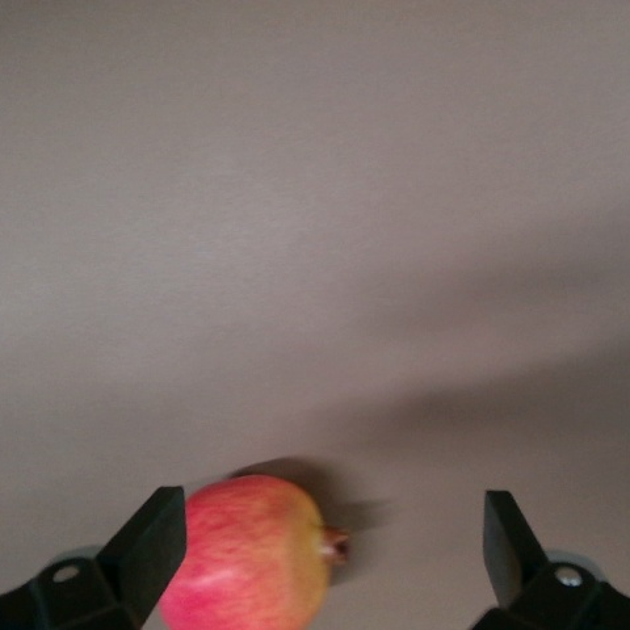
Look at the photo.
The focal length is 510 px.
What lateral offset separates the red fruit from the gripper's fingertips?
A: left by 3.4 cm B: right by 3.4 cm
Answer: A: left by 3.4 cm
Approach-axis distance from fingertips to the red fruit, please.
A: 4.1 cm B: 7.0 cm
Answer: A: 4.1 cm
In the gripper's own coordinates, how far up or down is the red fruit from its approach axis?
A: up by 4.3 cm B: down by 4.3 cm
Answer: B: down by 4.3 cm
